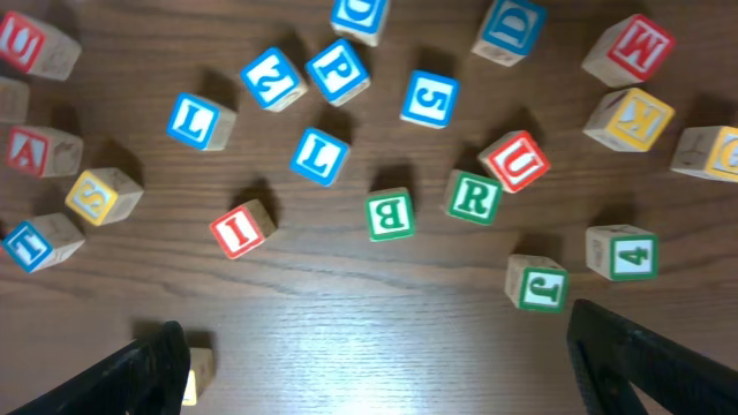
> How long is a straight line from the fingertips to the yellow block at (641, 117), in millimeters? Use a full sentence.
Measured from the fingertips, the yellow block at (641, 117) is 236 millimeters away.
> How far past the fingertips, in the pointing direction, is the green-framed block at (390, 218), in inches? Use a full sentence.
For the fingertips to be even with the green-framed block at (390, 218), the arm must advance 6.0 inches.
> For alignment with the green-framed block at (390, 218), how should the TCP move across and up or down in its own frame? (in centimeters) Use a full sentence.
The alignment correction needed for the green-framed block at (390, 218) in gripper coordinates is 1.6 centimeters to the right and 4.1 centimeters down.
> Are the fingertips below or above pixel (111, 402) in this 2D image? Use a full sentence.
The fingertips appear above pixel (111, 402) in the 2D image.
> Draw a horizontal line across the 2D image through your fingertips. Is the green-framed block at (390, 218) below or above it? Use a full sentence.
In the 2D image, the green-framed block at (390, 218) is above the fingertips.
